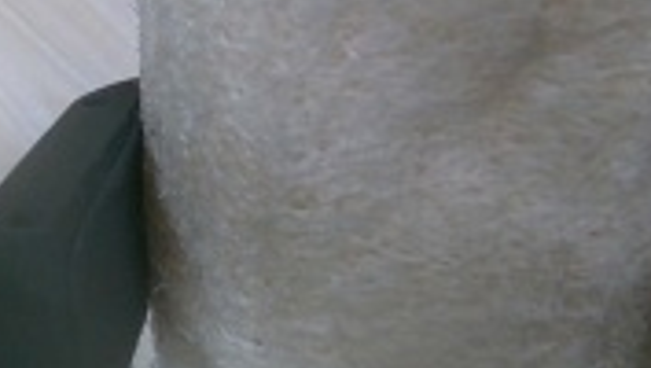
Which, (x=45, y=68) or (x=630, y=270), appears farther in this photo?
(x=45, y=68)

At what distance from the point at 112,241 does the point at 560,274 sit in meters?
0.042

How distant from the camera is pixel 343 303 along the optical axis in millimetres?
74

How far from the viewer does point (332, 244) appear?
0.072 meters

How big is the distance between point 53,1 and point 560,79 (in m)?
0.242

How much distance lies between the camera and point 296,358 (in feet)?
0.258

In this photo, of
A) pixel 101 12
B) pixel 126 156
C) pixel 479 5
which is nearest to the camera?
pixel 479 5

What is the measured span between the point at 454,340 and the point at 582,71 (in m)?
0.027

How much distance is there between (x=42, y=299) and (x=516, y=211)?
0.133 feet

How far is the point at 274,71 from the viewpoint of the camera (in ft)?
0.215

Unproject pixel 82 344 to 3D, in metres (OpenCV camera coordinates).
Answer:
(-0.021, 0.014, 0.073)

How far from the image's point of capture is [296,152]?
0.068 metres

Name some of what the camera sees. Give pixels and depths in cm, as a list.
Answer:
- sponge [432, 97]: 6.4 cm

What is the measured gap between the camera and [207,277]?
80 mm

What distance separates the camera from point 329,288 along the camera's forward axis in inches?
2.91

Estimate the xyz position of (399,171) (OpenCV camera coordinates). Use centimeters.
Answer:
(0.6, -0.1, 6.8)

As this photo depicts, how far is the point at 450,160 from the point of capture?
0.067 m

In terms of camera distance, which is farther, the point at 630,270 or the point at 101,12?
the point at 101,12
